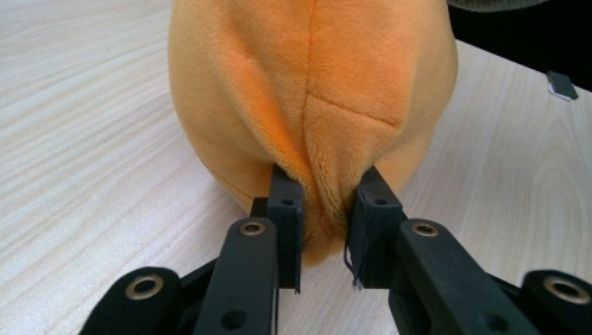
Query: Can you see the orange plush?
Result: Yes.
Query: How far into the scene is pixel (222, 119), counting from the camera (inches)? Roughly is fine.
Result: 3 inches.
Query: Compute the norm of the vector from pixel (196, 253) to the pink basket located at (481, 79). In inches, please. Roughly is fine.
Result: I can't see the pink basket here.
